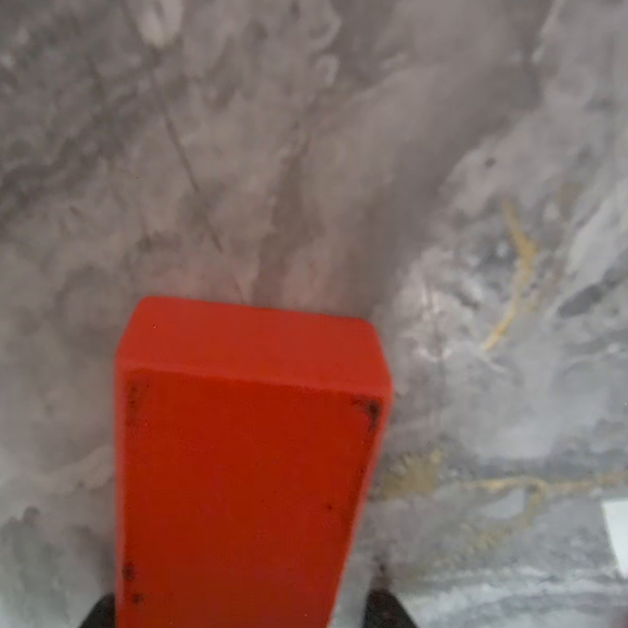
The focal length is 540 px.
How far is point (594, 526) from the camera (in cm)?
8.5
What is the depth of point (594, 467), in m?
0.079
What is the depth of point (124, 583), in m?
0.070
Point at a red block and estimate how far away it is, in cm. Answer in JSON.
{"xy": [304, 404], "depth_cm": 5.7}
